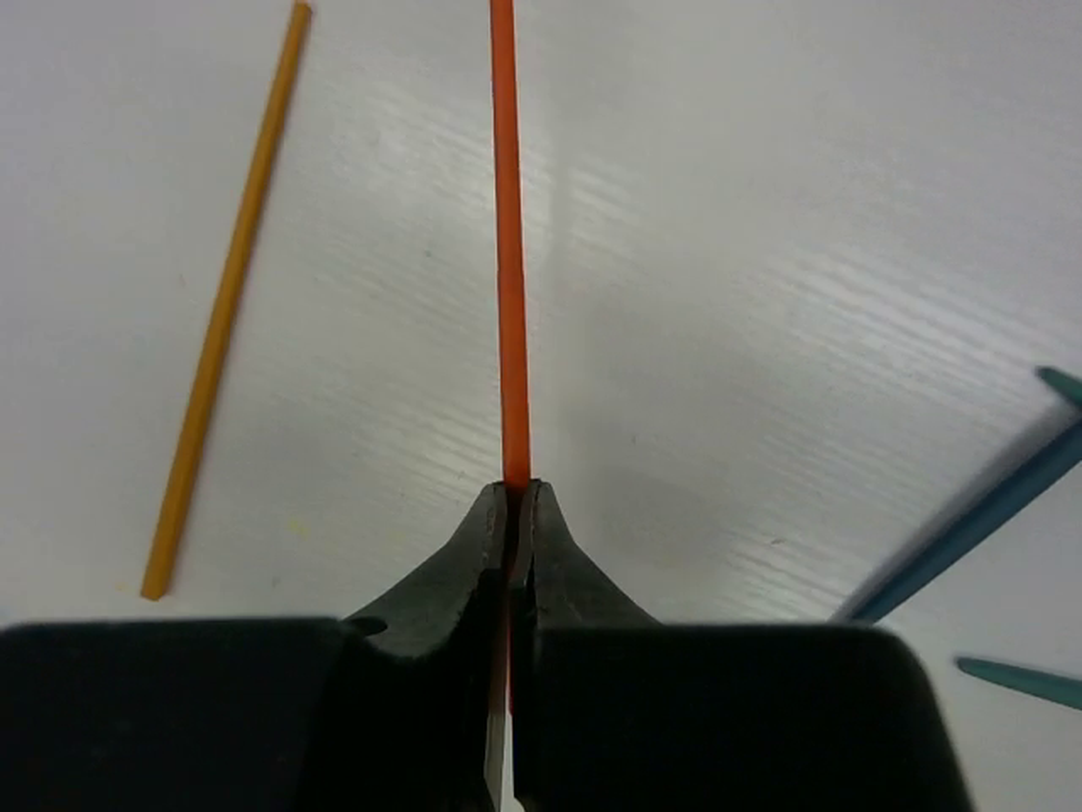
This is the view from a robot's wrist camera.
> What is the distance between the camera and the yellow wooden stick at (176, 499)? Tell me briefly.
It's 20.6cm away.
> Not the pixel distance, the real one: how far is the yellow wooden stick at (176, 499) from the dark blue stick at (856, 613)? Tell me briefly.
Around 20.5cm.
